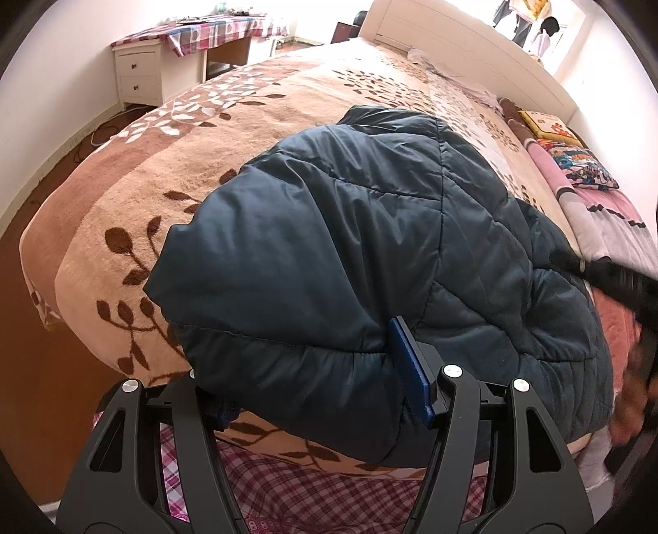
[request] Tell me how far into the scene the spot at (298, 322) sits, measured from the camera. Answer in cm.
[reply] Around 9.1 cm
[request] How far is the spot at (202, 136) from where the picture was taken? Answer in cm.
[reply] Around 25.1 cm
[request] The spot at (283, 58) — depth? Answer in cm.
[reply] Around 51.9 cm
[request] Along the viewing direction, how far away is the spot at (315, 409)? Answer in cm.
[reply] Around 8.5 cm
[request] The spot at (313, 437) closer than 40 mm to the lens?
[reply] Nope
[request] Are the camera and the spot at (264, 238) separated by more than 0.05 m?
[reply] Yep
